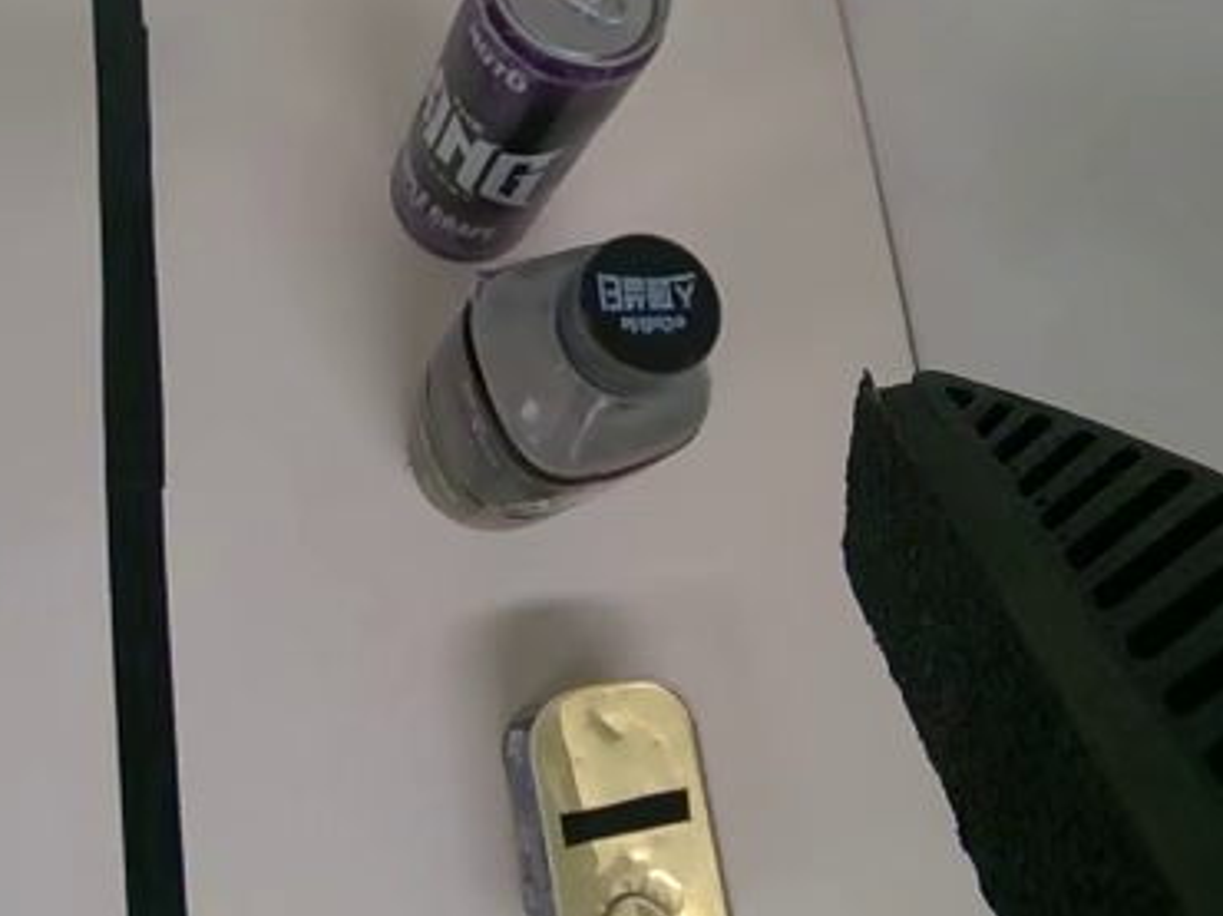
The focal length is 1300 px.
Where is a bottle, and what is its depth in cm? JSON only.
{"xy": [566, 381], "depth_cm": 34.4}
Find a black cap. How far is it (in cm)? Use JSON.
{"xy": [652, 315], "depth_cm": 32.9}
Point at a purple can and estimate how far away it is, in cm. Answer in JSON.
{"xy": [566, 4], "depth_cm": 36.9}
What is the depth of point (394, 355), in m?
0.48
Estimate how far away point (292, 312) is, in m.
0.48
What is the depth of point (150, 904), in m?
0.40
